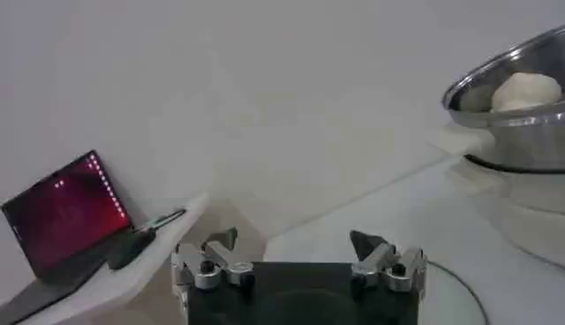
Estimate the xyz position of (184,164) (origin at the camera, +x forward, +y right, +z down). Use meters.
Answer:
(0.778, -0.258, 0.005)

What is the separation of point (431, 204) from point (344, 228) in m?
0.19

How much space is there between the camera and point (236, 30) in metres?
0.66

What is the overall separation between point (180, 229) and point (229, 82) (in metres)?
0.35

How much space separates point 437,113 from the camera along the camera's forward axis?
0.68m

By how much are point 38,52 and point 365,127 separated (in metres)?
0.83

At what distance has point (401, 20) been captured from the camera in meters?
0.62

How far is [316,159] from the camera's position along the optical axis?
0.74m

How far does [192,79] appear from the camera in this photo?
2.310ft

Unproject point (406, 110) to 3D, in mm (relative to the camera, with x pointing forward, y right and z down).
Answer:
(682, 296, -122)

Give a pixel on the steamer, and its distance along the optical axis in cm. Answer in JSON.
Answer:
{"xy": [520, 115], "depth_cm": 27.5}

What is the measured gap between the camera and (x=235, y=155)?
759 mm

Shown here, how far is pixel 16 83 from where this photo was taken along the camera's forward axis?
29.35 inches

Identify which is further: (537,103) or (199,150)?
(199,150)

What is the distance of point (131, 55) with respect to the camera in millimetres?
698

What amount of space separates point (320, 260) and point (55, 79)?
31.02 inches

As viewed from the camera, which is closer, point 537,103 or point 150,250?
point 537,103
